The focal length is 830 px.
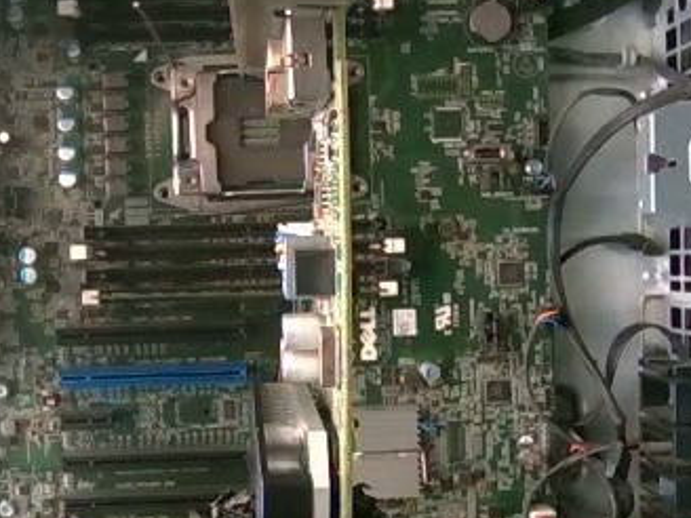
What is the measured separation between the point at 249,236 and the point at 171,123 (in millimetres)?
66

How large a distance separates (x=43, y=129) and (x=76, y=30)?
0.163 ft

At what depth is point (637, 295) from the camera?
0.441m

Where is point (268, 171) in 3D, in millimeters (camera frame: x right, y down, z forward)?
(-38, -42, 400)

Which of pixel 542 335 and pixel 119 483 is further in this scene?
pixel 542 335

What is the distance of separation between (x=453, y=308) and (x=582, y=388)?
8.0cm

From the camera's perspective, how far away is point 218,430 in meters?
0.400

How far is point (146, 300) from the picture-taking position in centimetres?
39.1

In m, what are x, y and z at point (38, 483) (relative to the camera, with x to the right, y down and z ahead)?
(-0.150, 0.110, 0.389)

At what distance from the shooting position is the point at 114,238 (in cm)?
38.9

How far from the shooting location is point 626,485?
1.334 ft

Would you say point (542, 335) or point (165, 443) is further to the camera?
point (542, 335)

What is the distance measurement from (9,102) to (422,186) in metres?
0.204

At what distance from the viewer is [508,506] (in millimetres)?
419

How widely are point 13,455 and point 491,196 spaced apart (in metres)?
0.267

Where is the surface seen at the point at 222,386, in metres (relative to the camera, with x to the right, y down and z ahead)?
(-0.061, 0.062, 0.400)

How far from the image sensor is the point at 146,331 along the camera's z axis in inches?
15.39

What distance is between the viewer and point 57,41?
38.8 centimetres

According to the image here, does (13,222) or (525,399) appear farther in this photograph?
(525,399)

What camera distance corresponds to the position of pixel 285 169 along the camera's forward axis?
0.401m

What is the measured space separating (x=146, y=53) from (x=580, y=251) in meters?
0.238
